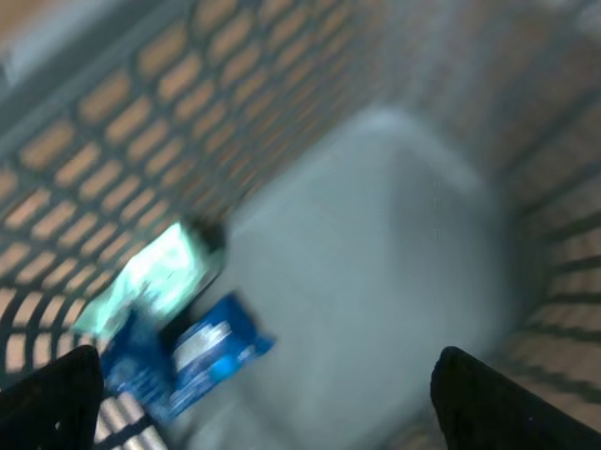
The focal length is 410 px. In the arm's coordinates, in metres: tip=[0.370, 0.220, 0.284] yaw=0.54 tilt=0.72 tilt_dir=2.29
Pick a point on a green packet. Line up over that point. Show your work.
Green packet: pixel (174, 268)
Where the gripper would land: (308, 340)
Offset right in the picture: about -0.105 m
Offset up in the picture: about 0.056 m
Picture right, in the arm's axes = (cos(yaw), sin(yaw)) = (cos(0.54), sin(0.54)) = (0.858, 0.514)
Picture up, in the arm's axes = (-sin(yaw), cos(yaw)) = (-0.514, 0.858)
Move = offset right * picture right + offset up * picture up = -0.105 * (0.858, 0.514) + 0.056 * (-0.514, 0.858) = (-0.119, -0.006) m
New position = tip + move = (0.370, 0.220) + (-0.119, -0.006) = (0.251, 0.214) m
Length of the move = sqrt((-0.119)^2 + (-0.006)^2) = 0.119 m
Lined up before the move (within 0.02 m)? 0.119 >= 0.02, so no
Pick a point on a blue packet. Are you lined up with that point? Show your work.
Blue packet: pixel (168, 380)
Where the gripper would land: (308, 340)
Offset right in the picture: about -0.112 m
Offset up in the picture: about -0.033 m
Picture right, in the arm's axes = (cos(yaw), sin(yaw)) = (cos(0.54), sin(0.54)) = (0.858, 0.514)
Picture up, in the arm's axes = (-sin(yaw), cos(yaw)) = (-0.514, 0.858)
Move = offset right * picture right + offset up * picture up = -0.112 * (0.858, 0.514) + (-0.033) * (-0.514, 0.858) = (-0.079, -0.086) m
New position = tip + move = (0.370, 0.220) + (-0.079, -0.086) = (0.291, 0.134) m
Length of the move = sqrt((-0.079)^2 + (-0.086)^2) = 0.117 m
Lined up (within 0.02 m)? 0.117 >= 0.02, so no
